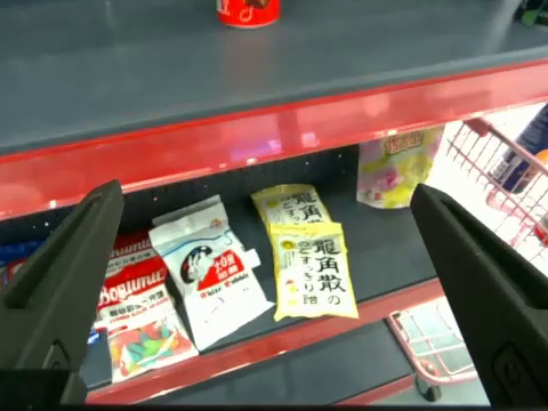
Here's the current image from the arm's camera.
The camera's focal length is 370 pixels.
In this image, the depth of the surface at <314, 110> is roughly 0.285 m.
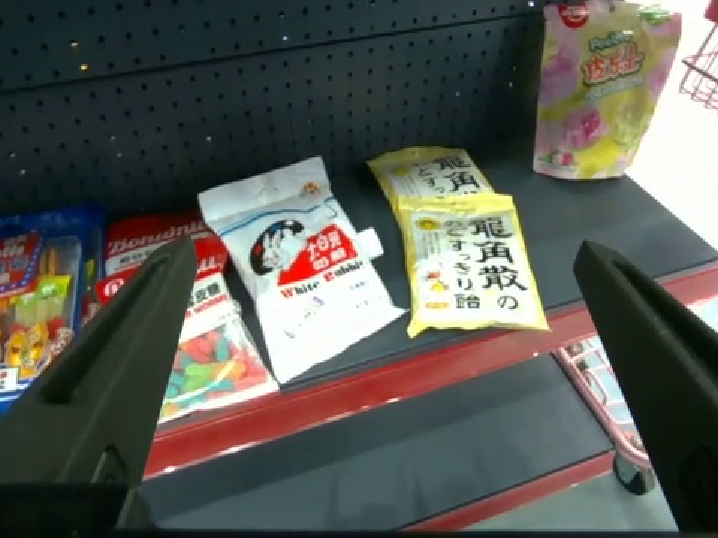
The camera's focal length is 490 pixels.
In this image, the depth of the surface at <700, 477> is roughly 0.083 m.
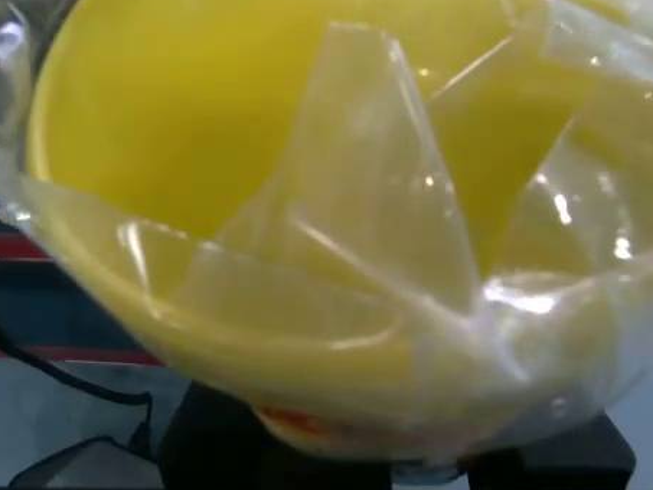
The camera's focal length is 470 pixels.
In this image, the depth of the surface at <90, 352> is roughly 1.009 m.
